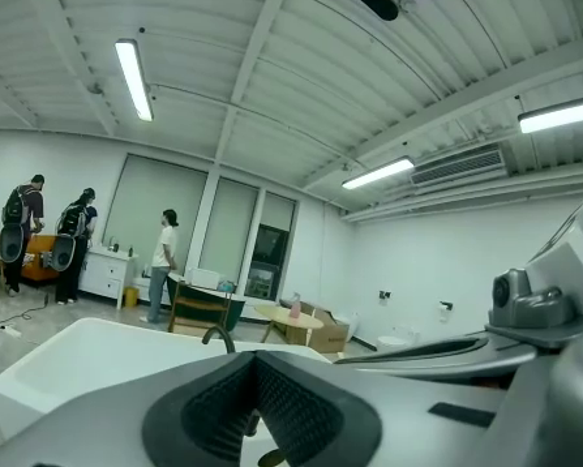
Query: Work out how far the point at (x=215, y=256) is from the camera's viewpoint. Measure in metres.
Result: 3.17 m
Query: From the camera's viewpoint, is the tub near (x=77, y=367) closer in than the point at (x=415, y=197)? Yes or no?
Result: yes
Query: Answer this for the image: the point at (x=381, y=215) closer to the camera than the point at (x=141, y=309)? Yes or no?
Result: no
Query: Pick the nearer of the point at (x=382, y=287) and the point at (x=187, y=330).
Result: the point at (x=187, y=330)
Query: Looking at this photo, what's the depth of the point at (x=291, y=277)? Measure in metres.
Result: 3.68 m
